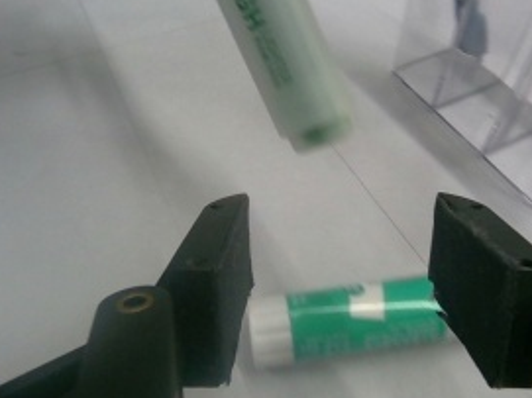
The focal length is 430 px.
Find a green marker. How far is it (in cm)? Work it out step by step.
Location: (364, 316)
Edge pixels: (341, 289), (350, 351)
Size in pixels = √((350 − 341)² + (351 − 289)²) = 63 px
Actual size ≈ 2.2 cm
Distance from the camera = focal length × actual size ÷ size in pixels = 430 × 2.2 ÷ 63 = 15.0 cm
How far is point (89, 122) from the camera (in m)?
0.240
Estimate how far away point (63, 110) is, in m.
0.245
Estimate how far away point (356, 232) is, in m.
0.201
